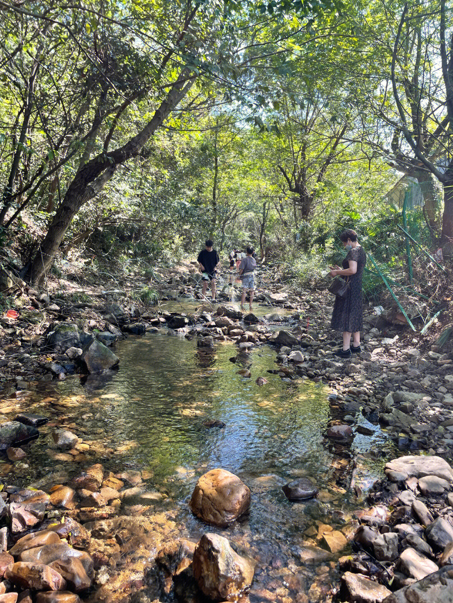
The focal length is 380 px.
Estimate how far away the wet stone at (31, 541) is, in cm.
230.5
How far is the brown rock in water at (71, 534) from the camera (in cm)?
247.5
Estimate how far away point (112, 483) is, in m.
3.068
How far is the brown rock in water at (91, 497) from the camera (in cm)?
284.2
